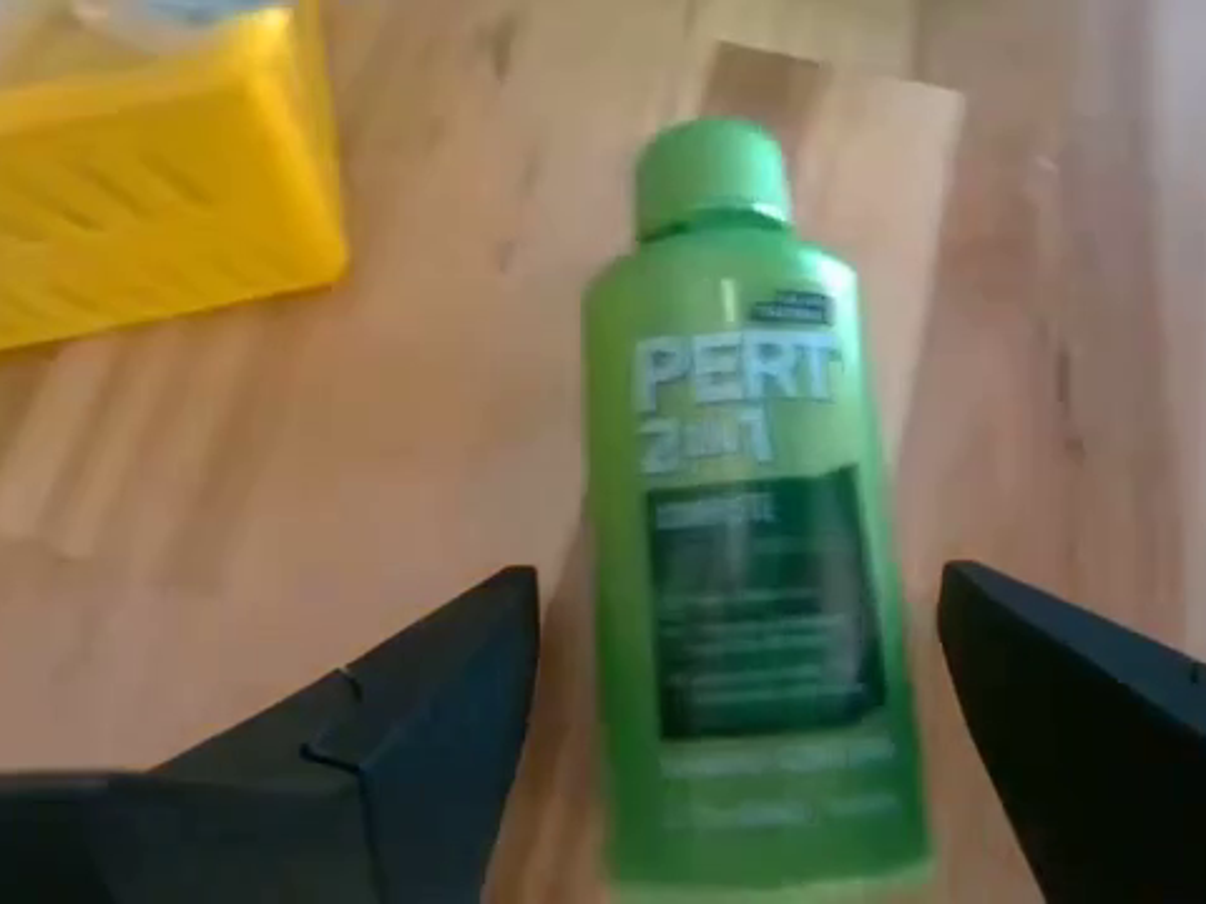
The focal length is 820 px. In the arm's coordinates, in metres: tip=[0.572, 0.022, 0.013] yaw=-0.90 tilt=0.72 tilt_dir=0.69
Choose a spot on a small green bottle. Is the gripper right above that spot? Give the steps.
Small green bottle: pixel (752, 503)
Spot straight below the gripper: (754, 589)
Gap right in the image: about -0.002 m
Gap up in the image: about 0.004 m
Image right, in the arm's axes = (cos(yaw), sin(yaw)) = (cos(-0.90), sin(-0.90)) = (0.622, -0.783)
Image up, in the arm's axes = (-sin(yaw), cos(yaw)) = (0.783, 0.622)
Move = gap right * image right + gap up * image up = -0.002 * (0.622, -0.783) + 0.004 * (0.783, 0.622) = (0.002, 0.004) m
New position = tip + move = (0.572, 0.022) + (0.002, 0.004) = (0.574, 0.026) m
Distance to move = sqrt(0.002^2 + 0.004^2) = 0.004 m
Lined up (within 0.02 m)? 0.004 < 0.02, so yes
